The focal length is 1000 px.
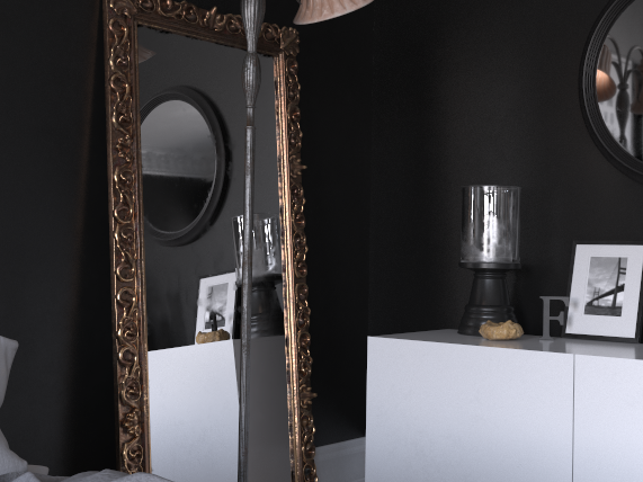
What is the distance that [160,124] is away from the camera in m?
3.82

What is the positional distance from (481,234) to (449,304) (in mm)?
559

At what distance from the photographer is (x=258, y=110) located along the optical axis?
4.21 metres

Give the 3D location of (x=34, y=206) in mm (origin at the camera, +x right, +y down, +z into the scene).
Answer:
(-975, -118, 3517)

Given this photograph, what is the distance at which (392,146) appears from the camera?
15.7ft

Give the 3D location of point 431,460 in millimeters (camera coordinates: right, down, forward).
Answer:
(421, 834, 3795)

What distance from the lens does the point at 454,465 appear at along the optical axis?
3.72m

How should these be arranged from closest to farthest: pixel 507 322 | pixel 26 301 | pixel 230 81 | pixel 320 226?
pixel 26 301
pixel 507 322
pixel 230 81
pixel 320 226

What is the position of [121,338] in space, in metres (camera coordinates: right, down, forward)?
(-0.70, 0.34, 3.60)

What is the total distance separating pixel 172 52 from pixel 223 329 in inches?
43.0

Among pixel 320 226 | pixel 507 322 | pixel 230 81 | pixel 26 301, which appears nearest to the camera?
pixel 26 301

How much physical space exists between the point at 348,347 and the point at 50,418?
1592mm

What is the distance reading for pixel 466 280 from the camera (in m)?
4.48

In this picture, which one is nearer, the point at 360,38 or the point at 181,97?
the point at 181,97

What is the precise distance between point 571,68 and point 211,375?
76.7 inches

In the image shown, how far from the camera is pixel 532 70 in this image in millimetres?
4270

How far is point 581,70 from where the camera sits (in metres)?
4.06

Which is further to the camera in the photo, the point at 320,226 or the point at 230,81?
the point at 320,226

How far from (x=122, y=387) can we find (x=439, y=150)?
1.85 meters

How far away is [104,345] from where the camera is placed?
3.73 meters

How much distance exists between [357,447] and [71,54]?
7.45ft

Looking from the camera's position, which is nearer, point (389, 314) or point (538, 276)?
point (538, 276)

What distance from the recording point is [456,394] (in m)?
3.72
